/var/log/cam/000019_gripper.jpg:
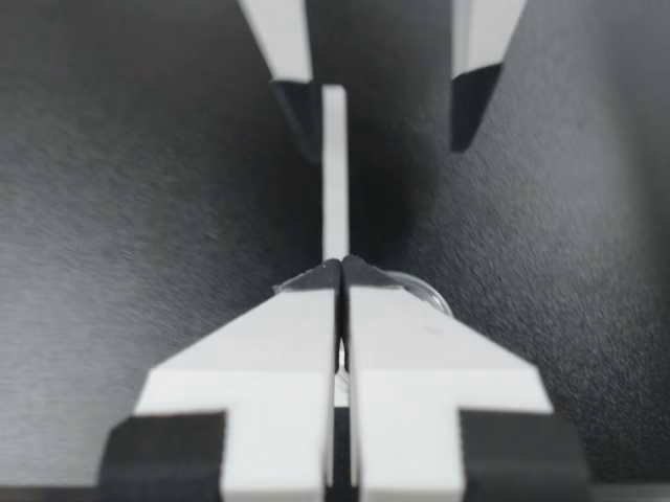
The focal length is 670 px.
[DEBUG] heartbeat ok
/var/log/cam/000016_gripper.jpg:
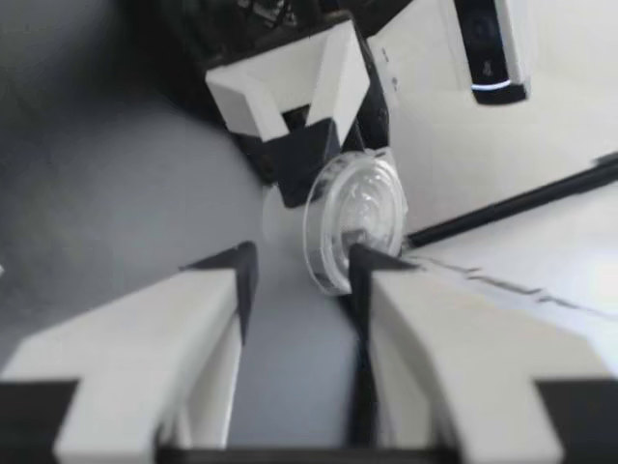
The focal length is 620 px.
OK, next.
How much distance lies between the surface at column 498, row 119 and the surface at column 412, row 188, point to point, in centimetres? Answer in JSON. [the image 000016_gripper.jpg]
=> {"answer_cm": 13.8}
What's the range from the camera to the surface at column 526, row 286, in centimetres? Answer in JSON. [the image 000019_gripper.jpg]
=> {"answer_cm": 26.0}
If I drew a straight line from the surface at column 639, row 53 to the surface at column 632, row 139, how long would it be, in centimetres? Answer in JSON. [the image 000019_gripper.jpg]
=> {"answer_cm": 5.0}
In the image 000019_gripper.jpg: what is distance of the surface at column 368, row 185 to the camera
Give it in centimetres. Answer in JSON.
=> {"answer_cm": 28.1}
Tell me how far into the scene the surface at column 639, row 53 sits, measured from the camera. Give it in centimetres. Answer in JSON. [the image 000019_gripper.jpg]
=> {"answer_cm": 30.8}
